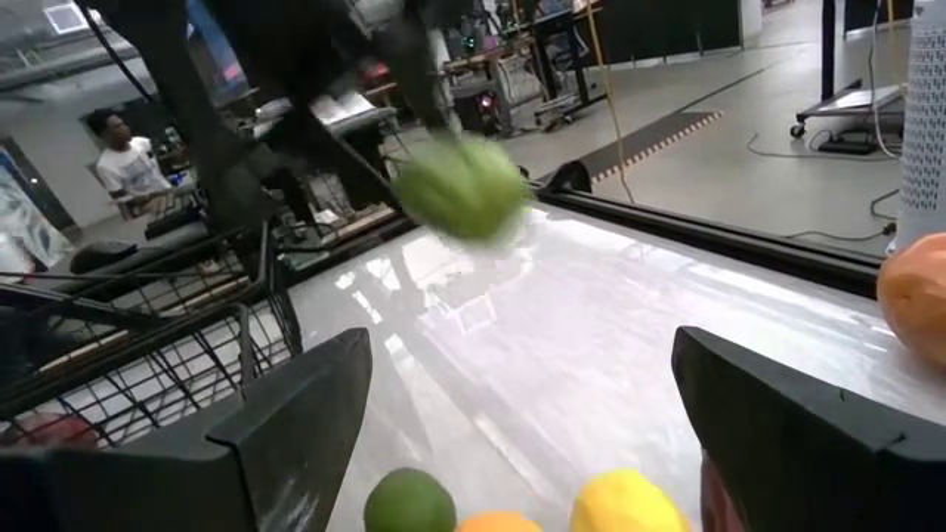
After a left-right mirror of this image, would the yellow lemon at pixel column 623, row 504 sit in the right or left half?
left
In the camera's view, which direction should the gripper travel to get farther from the yellow lemon, right or left?
left
If a perception system reported the green fruit at pixel column 408, row 507's side relative to the gripper in the camera view with left and right swapped by a bug, which side would it report, right or left?
right
From the camera's view, is it false that the green fruit at pixel column 408, row 507 is to the left of the gripper?
no
